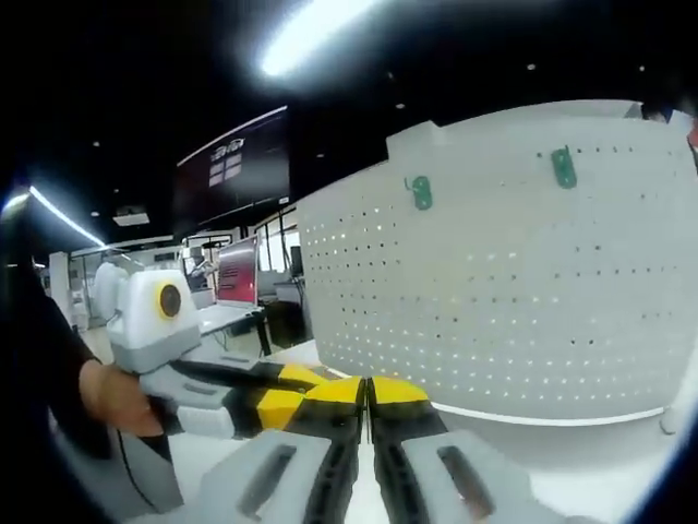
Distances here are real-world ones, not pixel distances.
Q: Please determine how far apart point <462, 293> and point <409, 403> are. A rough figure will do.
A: 21 cm or so.
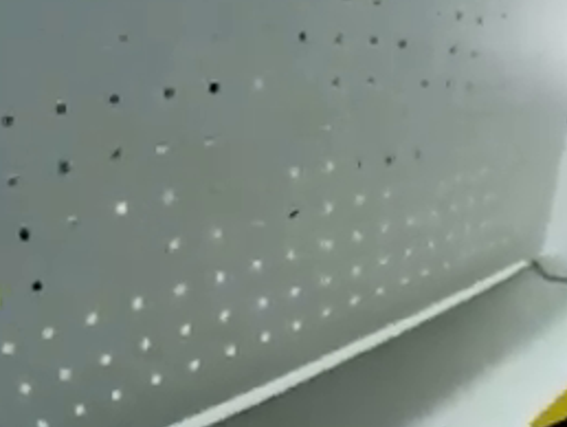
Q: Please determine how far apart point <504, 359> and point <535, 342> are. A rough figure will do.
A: 4 cm or so.
